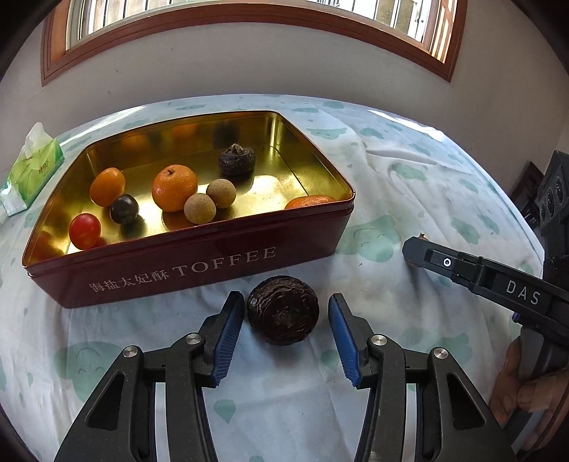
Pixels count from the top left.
width (the dark wrinkled round fruit at (283, 310))	3.6 cm.
distance camera to the dark wrinkled round fruit at (283, 310)	10.0 cm.
